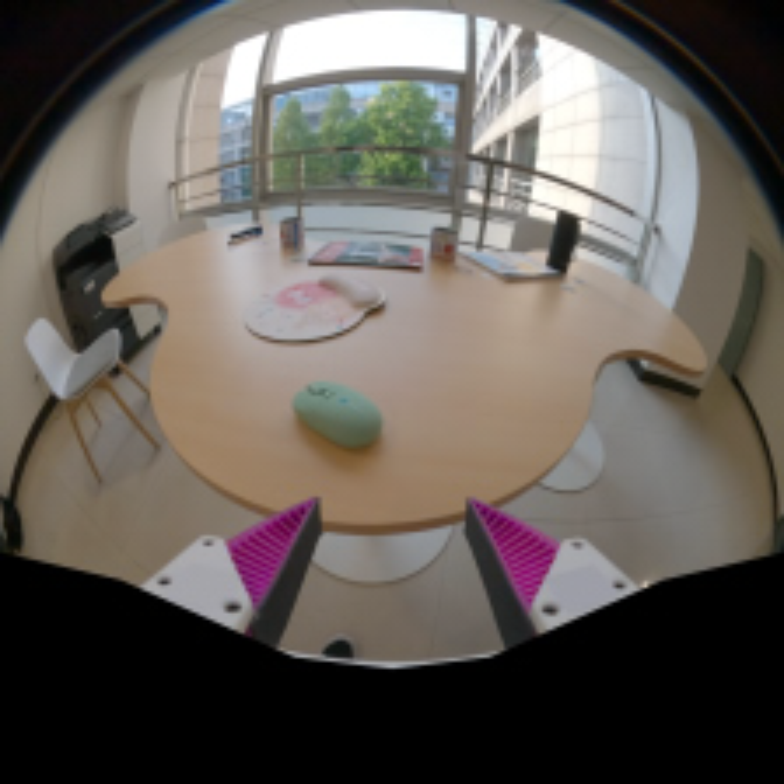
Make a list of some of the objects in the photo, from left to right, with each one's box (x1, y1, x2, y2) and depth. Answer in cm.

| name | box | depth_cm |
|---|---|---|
| white chair | [158, 217, 206, 248] | 135.4 |
| round mouse pad | [245, 280, 368, 340] | 49.4 |
| mug | [280, 217, 304, 248] | 77.1 |
| green computer mouse | [294, 382, 382, 448] | 28.9 |
| magazine | [308, 242, 424, 270] | 72.9 |
| mug | [430, 228, 458, 262] | 69.9 |
| magazine | [462, 252, 564, 280] | 75.1 |
| white chair | [511, 214, 553, 252] | 141.1 |
| black speaker | [546, 210, 581, 273] | 76.7 |

